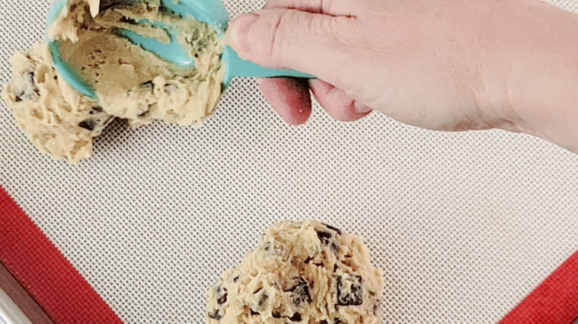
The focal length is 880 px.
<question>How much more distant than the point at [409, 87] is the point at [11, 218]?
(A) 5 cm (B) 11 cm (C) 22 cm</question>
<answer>B</answer>
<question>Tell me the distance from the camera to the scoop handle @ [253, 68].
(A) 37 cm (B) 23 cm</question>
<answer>A</answer>
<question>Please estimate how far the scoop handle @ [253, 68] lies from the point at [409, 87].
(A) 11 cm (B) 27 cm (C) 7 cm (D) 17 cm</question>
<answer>C</answer>
